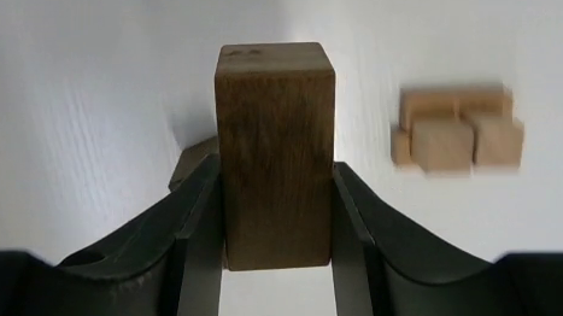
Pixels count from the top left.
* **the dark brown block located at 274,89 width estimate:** 30 mm.
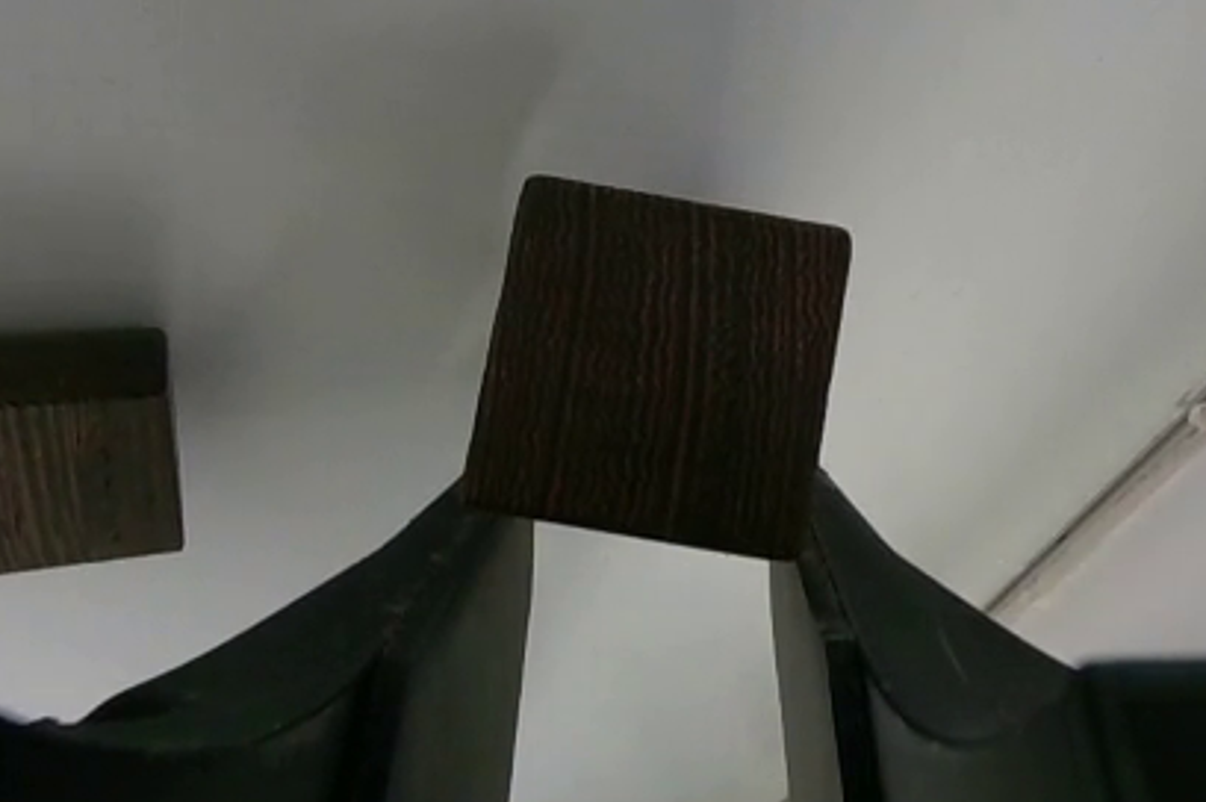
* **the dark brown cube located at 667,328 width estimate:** 32 mm.
